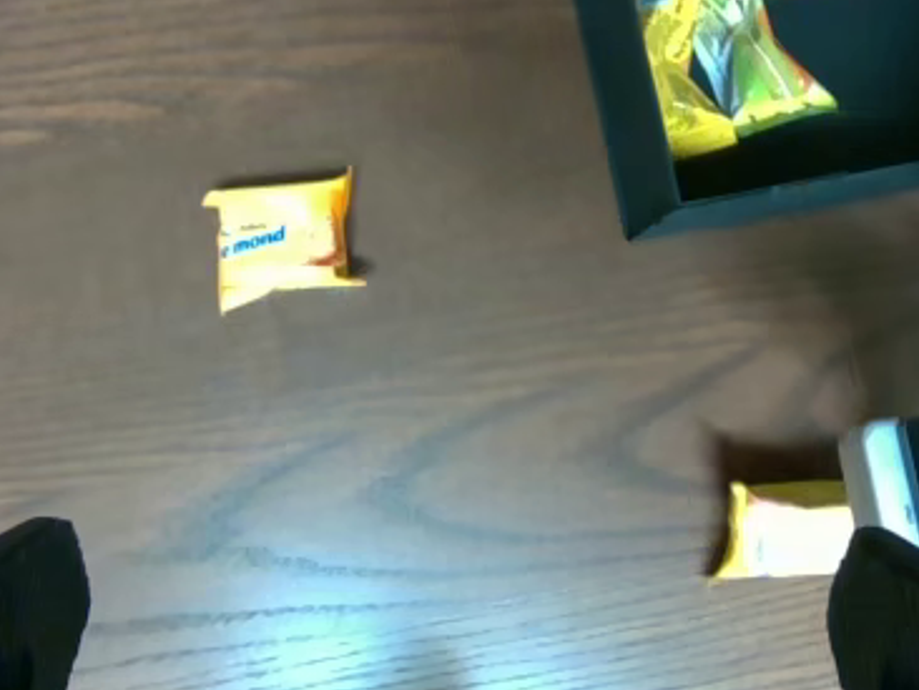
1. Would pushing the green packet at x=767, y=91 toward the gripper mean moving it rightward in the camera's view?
no
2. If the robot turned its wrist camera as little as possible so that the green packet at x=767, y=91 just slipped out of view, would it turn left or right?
left
